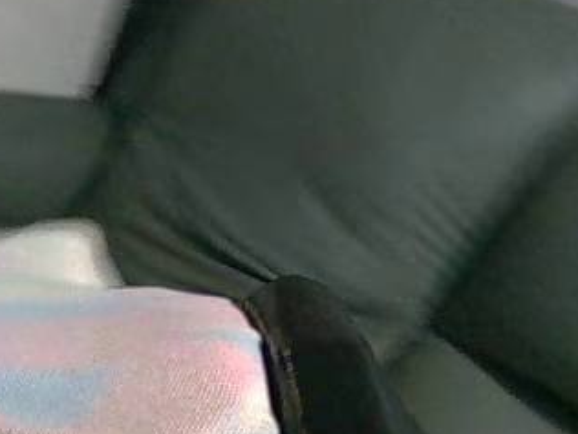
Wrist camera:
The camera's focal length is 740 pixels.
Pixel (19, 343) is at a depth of 8 centimeters.
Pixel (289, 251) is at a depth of 83 centimeters.
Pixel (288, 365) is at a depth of 7 centimeters.
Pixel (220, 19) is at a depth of 92 centimeters.
